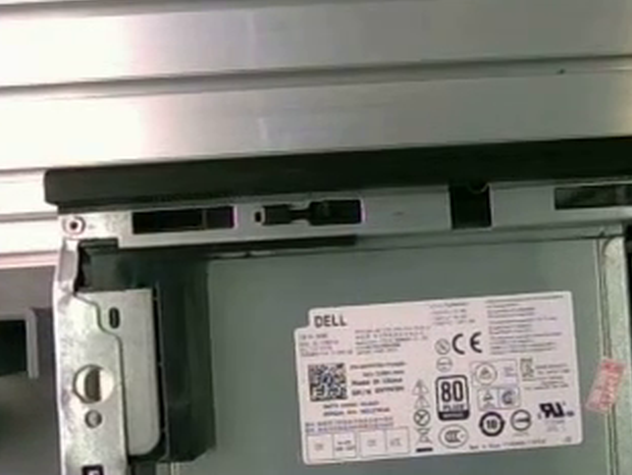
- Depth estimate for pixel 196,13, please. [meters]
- Its depth is about 0.394m.
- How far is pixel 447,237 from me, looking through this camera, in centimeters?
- That's 21.9cm.
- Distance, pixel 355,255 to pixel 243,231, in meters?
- About 0.031m.
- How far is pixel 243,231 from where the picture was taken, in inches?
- Looks like 8.4in.
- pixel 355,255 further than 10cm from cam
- yes
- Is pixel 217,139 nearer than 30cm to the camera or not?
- no
